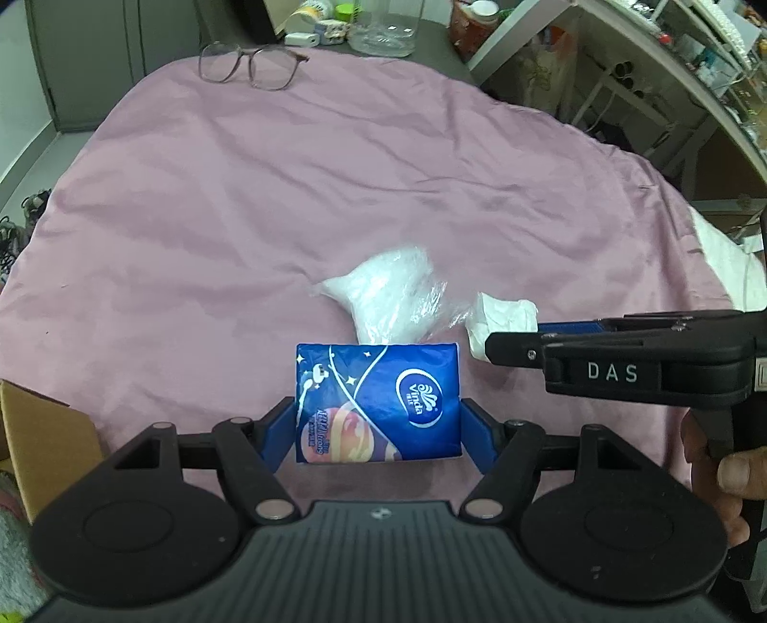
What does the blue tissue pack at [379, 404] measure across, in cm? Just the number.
6.5

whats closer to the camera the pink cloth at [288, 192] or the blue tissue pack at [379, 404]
blue tissue pack

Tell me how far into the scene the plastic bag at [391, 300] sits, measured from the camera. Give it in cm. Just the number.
20.6

